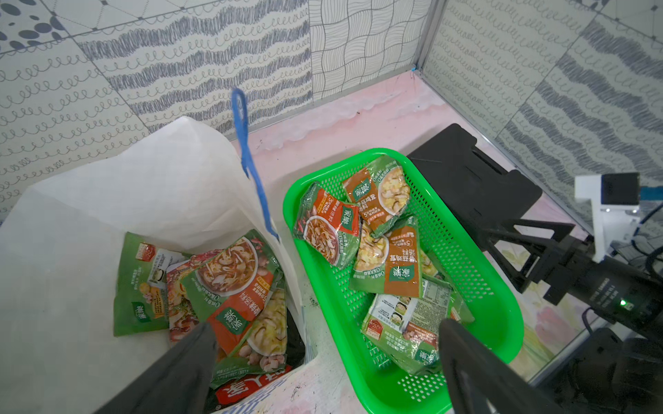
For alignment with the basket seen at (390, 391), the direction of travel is right.
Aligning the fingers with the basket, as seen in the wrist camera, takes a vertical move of 29 centimetres down.
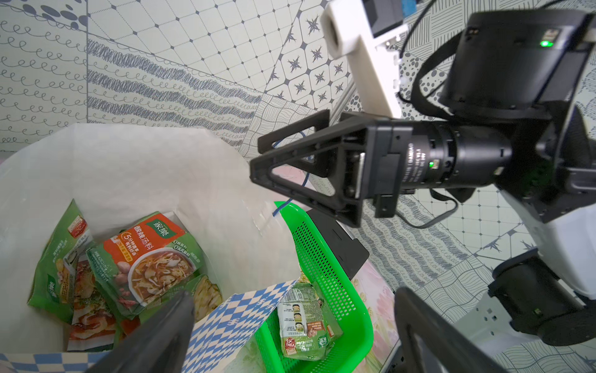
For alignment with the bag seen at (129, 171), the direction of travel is left.
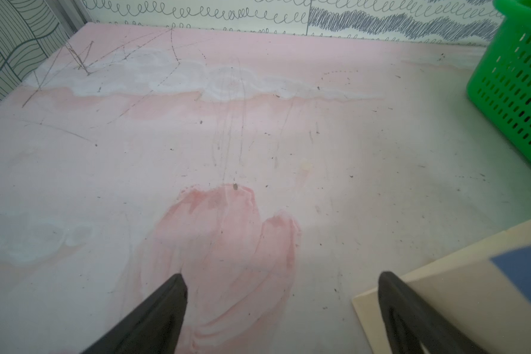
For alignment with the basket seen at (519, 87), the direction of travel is right.
